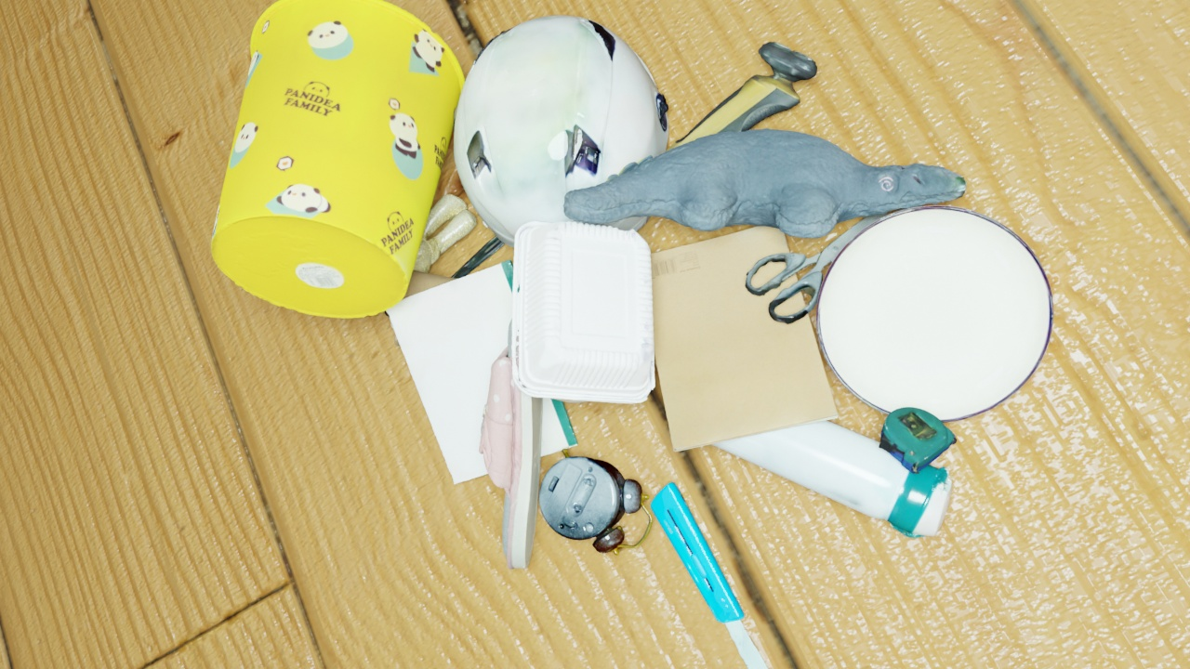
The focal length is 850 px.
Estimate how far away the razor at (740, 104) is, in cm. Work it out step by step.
Opposite edges: (771, 42), (679, 145)
Physical size across the line of sight ≈ 13.8 cm
Size in the image = √((771 - 679)² + (145 - 42)²) = 138 px
Depth = focal length · physical size / size in the image = 850 · 13.8 / 138 = 85.0 cm
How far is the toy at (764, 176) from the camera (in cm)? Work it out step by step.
Opposite edges: (565, 212), (964, 181)
Physical size across the line of sight ≈ 37.4 cm
Size in the image = √((964 - 565)² + (212 - 181)²) = 400 px
Depth = focal length · physical size / size in the image = 850 · 37.4 / 400 = 79.5 cm
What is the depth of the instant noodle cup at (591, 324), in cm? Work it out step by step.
Opposite edges: (582, 223), (582, 401)
Physical size across the line of sight ≈ 16.4 cm
Size in the image = 401 - 223 = 178 px
Depth = focal length · physical size / size in the image = 850 · 16.4 / 178 = 78.3 cm
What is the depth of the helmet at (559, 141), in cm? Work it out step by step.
Opposite edges: (459, 181), (638, 55)
Physical size across the line of sight ≈ 22.1 cm
Size in the image = √((638 - 459)² + (181 - 55)²) = 219 px
Depth = focal length · physical size / size in the image = 850 · 22.1 / 219 = 85.8 cm
